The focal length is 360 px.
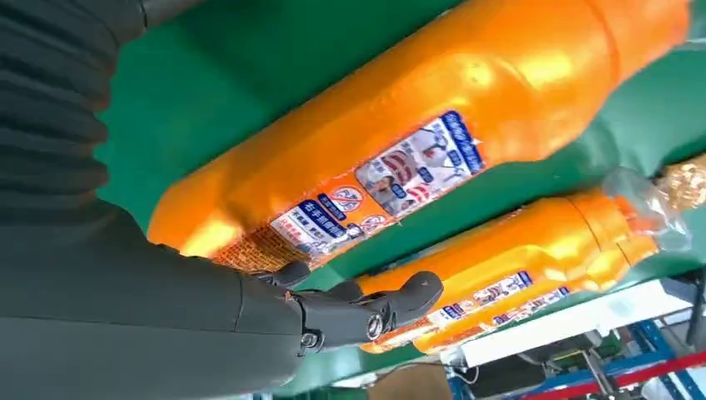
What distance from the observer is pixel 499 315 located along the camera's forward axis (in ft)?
1.249

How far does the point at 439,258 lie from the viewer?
0.327m

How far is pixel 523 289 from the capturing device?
333 millimetres

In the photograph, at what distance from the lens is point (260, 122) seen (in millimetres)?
203

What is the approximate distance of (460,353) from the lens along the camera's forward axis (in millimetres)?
841

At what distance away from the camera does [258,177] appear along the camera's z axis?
182mm

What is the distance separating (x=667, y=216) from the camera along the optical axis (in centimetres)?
28.9

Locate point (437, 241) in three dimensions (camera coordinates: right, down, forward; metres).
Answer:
(0.082, 0.038, 0.351)

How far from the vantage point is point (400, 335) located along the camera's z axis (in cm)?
35.1

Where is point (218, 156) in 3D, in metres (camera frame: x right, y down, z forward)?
(-0.082, -0.028, 0.217)
